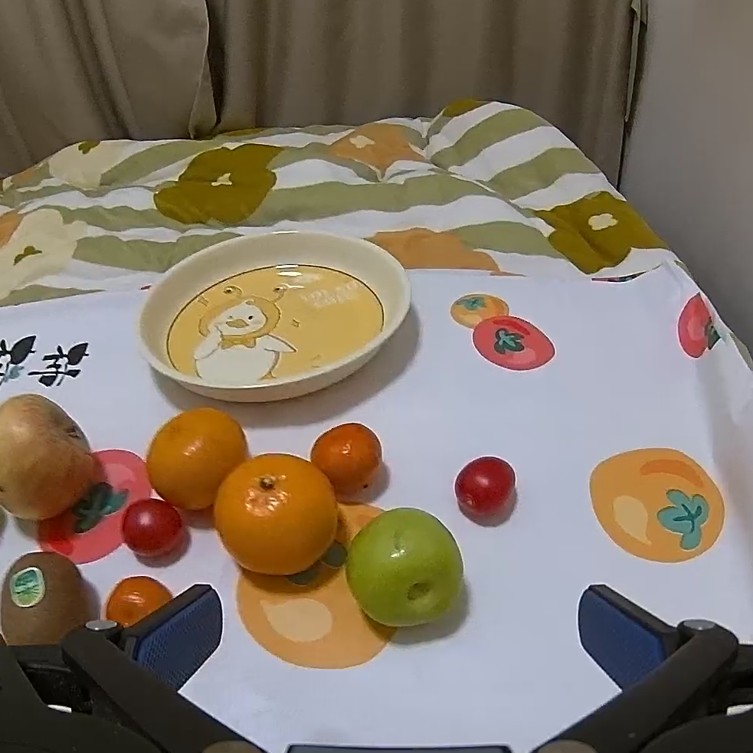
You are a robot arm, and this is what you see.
Query: What horizontal direction, left or right, takes the kiwi to the cream plate near (263, 317) in this picture?
Result: Right
Query: Is the green apple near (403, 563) narrow enough for a 9 centimetres grip? (Y/N)
Result: Y
Query: Which horizontal direction in the frame leads the green apple to the kiwi?
Result: Left
Query: Does moving the green apple to where the cream plate near (263, 317) is mean moving it farther from the camera or closer to the camera?
Result: Farther
Query: As the frame is displayed, does the cream plate near (263, 317) sit down or up from the green apple?
Result: Up
Query: In terms of distance from the camera, is the kiwi closer or farther than the cream plate near (263, 317)?
Result: Closer
Query: Relative to the photo, should the cream plate near (263, 317) be pushed down or up so it arrives at the kiwi?
Result: Down
